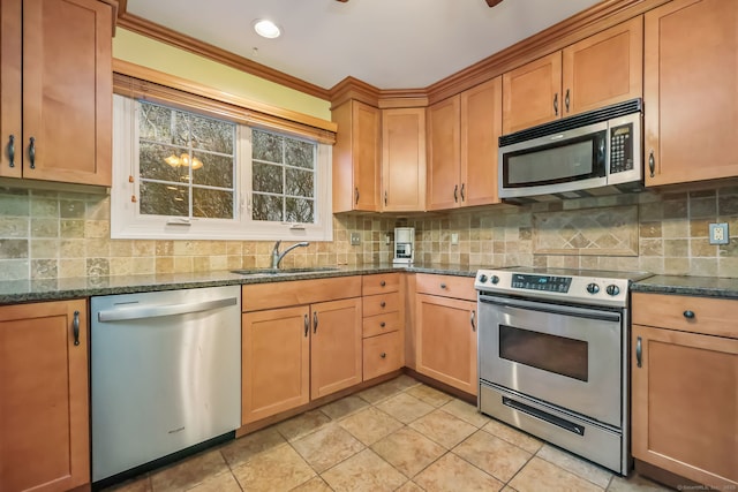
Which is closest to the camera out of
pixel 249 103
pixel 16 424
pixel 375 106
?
pixel 16 424

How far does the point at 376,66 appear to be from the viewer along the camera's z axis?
242 centimetres

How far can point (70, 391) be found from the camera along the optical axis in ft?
4.32

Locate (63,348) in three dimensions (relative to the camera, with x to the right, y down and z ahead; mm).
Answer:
(-1252, 421, 1302)

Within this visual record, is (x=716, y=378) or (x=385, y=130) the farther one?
(x=385, y=130)

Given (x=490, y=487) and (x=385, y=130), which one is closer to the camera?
(x=490, y=487)

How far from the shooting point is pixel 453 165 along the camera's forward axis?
261cm

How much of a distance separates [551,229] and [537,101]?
3.00 ft

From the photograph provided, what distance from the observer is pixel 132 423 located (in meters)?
1.46

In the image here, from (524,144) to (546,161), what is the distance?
19 centimetres

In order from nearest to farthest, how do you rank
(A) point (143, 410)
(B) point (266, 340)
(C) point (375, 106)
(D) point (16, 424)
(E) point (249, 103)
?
(D) point (16, 424), (A) point (143, 410), (B) point (266, 340), (E) point (249, 103), (C) point (375, 106)

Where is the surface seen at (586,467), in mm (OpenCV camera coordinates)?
(1083, 1103, 1581)

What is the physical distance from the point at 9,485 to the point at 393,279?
217 cm

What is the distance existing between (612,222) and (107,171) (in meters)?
2.95

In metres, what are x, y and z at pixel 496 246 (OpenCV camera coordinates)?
(1.08, 0.00, 2.69)

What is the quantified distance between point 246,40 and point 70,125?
117cm

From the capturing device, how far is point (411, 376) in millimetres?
2678

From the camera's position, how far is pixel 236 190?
2.38m

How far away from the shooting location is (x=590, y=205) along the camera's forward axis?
2.17 meters

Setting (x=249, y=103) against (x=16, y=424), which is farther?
(x=249, y=103)

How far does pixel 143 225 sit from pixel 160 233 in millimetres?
102

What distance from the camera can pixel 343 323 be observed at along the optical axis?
88.3 inches

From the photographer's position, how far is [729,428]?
50.4 inches
